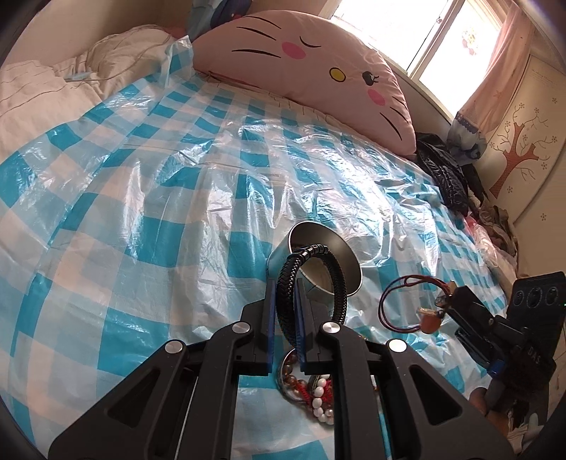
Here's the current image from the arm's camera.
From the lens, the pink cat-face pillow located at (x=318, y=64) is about 25.6 inches away.
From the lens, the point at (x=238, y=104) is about 23.0 inches away.
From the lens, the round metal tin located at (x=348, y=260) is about 10.2 inches away.
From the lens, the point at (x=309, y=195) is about 14.4 inches away.
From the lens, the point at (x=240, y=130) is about 18.3 inches away.
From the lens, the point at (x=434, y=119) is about 39.5 inches away.
